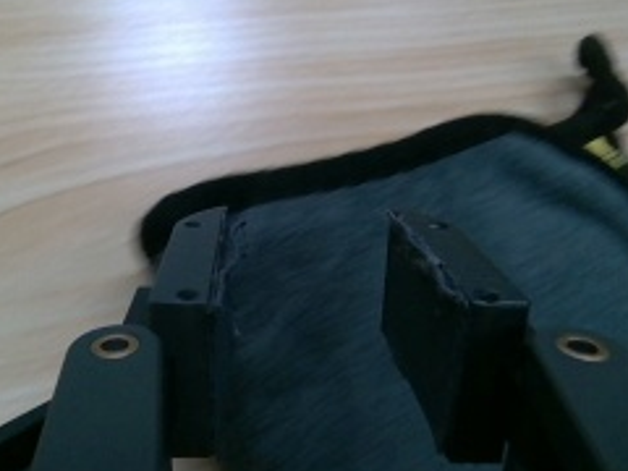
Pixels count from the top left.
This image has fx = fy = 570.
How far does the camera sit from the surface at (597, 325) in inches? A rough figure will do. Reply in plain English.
About 6 in from the camera.
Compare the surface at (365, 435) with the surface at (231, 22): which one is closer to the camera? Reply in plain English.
The surface at (365, 435), I think.
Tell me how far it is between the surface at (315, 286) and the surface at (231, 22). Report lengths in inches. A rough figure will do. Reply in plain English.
Approximately 4 in.
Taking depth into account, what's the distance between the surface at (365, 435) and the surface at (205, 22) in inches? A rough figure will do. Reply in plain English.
Close to 6 in.
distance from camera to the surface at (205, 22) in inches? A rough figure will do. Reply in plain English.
Maybe 8 in.
